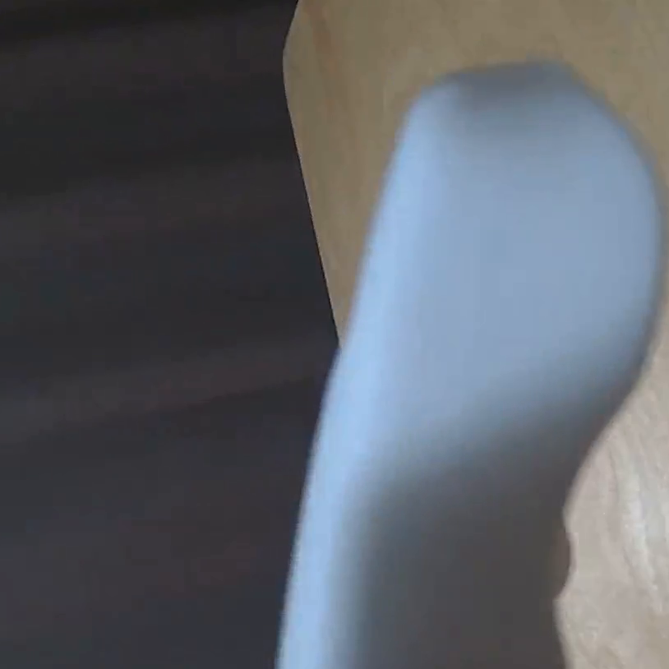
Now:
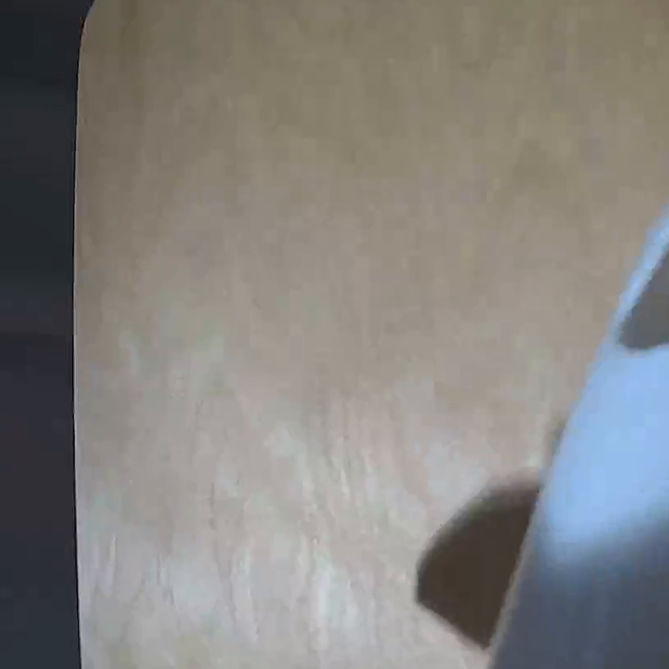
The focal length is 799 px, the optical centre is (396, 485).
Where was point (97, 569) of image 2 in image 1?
hidden
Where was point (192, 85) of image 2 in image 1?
[396, 69]
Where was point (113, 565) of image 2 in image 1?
hidden
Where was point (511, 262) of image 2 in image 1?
out of view
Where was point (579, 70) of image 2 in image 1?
out of view
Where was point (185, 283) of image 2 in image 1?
hidden
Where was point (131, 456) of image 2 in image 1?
hidden
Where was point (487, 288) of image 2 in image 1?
out of view
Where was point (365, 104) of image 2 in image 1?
[565, 7]
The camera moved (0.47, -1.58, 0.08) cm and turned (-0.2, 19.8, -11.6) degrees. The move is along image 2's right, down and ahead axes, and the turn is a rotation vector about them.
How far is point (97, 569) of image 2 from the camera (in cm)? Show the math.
Same point in image 1: hidden, so can't triangulate
Estimated depth ≈ 33.4 cm
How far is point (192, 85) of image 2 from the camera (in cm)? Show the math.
Same point in image 1: (396, 69)
Lens distortion: too large to triangulate
Estimated depth ≈ 22.1 cm
